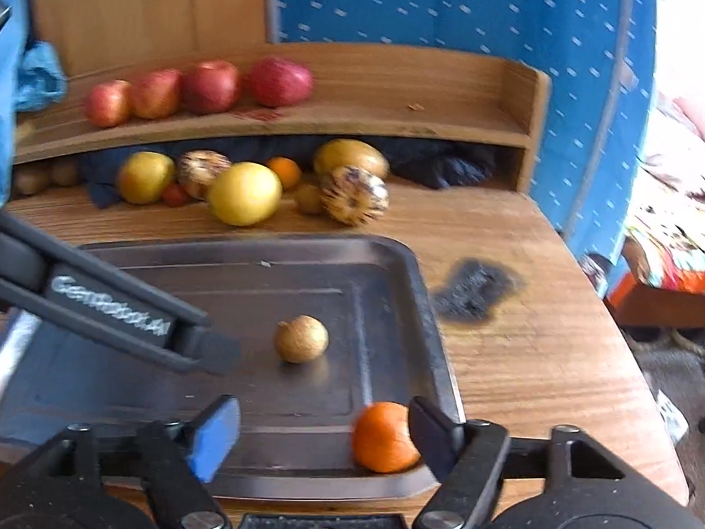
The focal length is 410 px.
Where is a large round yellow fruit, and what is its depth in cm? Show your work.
Position in the image: (243, 196)
Edges: (226, 223), (264, 166)
Size in pixels = √((264 - 226)² + (223 - 166)²) = 69 px
Actual size ≈ 5.9 cm
Depth = focal length × actual size / size in pixels = 410 × 5.9 / 69 = 35.1 cm
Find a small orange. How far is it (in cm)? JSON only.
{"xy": [383, 448], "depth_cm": 17.1}
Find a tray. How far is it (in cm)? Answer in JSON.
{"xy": [49, 378], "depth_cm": 22.4}
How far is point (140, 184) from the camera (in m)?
0.368
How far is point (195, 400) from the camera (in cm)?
21.7
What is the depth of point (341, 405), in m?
0.214
